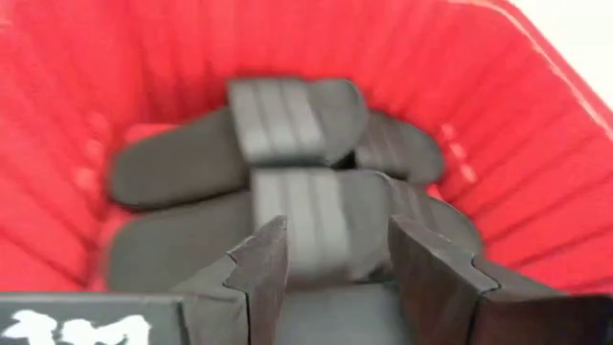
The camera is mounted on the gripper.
gap fingertips the bin seen at x=116, y=65	27.8 cm
